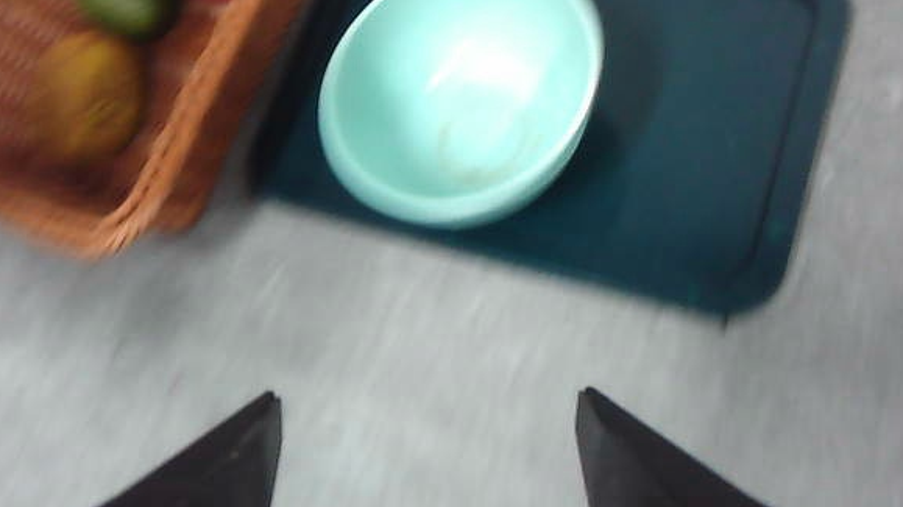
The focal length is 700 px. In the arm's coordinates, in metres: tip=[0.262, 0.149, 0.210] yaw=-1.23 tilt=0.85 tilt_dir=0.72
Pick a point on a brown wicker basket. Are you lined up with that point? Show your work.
Brown wicker basket: pixel (211, 63)
Spot straight below the gripper: (603, 490)
Offset right in the image ≈ -0.155 m
Offset up in the image ≈ 0.192 m
Image right, in the arm's axes = (cos(yaw), sin(yaw)) = (cos(-1.23), sin(-1.23)) = (0.334, -0.942)
Image up, in the arm's axes = (-sin(yaw), cos(yaw)) = (0.942, 0.334)
Move = offset right · image right + offset up · image up = -0.155 · (0.334, -0.942) + 0.192 · (0.942, 0.334) = (0.129, 0.210) m
Goal = tip + move = (0.262, 0.149) + (0.129, 0.210) = (0.391, 0.359) m
Distance to move = √(0.129² + 0.210²) = 0.246 m
Lined up (within 0.02 m)? 0.246 ≥ 0.02, so no
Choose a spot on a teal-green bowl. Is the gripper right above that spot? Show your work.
Teal-green bowl: pixel (460, 81)
Spot straight below the gripper: (603, 490)
Offset right in the image ≈ -0.049 m
Offset up in the image ≈ 0.192 m
Image right, in the arm's axes = (cos(yaw), sin(yaw)) = (cos(-1.23), sin(-1.23)) = (0.334, -0.942)
Image up, in the arm's axes = (-sin(yaw), cos(yaw)) = (0.942, 0.334)
Move = offset right · image right + offset up · image up = -0.049 · (0.334, -0.942) + 0.192 · (0.942, 0.334) = (0.164, 0.110) m
Goal = tip + move = (0.262, 0.149) + (0.164, 0.110) = (0.426, 0.259) m
Distance to move = √(0.164² + 0.110²) = 0.197 m
Lined up (within 0.02 m)? 0.197 ≥ 0.02, so no
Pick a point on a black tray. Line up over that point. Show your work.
Black tray: pixel (674, 206)
Spot straight below the gripper: (603, 490)
Offset right in the image ≈ 0.041 m
Offset up in the image ≈ 0.114 m
Image right, in the arm's axes = (cos(yaw), sin(yaw)) = (cos(-1.23), sin(-1.23)) = (0.334, -0.942)
Image up, in the arm's axes = (-sin(yaw), cos(yaw)) = (0.942, 0.334)
Move = offset right · image right + offset up · image up = 0.041 · (0.334, -0.942) + 0.114 · (0.942, 0.334) = (0.121, -0.001) m
Goal = tip + move = (0.262, 0.149) + (0.121, -0.001) = (0.383, 0.148) m
Distance to move = √(0.121² + (-0.001)²) = 0.121 m
Lined up before moving (within 0.02 m)? 0.121 ≥ 0.02, so no
